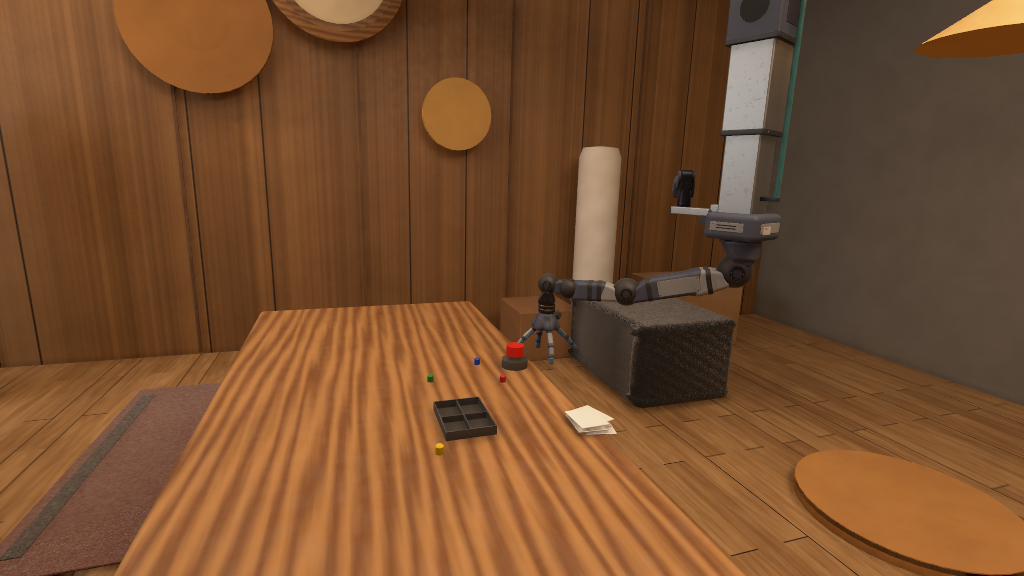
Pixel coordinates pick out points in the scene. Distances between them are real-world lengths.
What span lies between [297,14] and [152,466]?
3.02m

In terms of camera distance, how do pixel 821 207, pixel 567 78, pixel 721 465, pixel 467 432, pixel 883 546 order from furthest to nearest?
pixel 821 207
pixel 567 78
pixel 721 465
pixel 883 546
pixel 467 432

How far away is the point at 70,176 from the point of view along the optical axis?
348.6cm

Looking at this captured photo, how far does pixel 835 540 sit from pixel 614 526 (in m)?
1.70

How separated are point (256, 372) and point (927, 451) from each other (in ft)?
11.12

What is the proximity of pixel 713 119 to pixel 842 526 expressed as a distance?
3.96 meters

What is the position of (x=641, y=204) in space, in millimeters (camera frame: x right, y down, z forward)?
(1259, -812, 4934)

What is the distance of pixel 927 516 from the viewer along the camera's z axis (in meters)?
2.15

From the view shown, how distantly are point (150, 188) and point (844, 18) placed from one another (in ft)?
19.27

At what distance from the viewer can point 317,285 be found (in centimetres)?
414.6

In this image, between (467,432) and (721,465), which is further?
(721,465)

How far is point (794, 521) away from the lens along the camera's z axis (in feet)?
7.18

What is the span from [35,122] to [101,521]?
2858mm

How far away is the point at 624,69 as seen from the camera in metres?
4.59

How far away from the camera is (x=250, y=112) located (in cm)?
374.1

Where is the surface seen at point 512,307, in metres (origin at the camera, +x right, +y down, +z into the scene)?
(0.004, 0.157, 4.083)

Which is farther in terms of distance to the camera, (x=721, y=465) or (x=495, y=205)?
(x=495, y=205)

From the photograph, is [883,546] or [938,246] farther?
[938,246]

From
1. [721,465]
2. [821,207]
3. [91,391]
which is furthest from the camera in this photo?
[821,207]

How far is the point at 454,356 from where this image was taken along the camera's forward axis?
71.94 inches

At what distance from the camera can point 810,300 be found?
4971 millimetres

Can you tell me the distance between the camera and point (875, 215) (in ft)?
14.21

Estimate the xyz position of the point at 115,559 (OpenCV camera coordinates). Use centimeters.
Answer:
(-144.6, 99.0, 185.0)
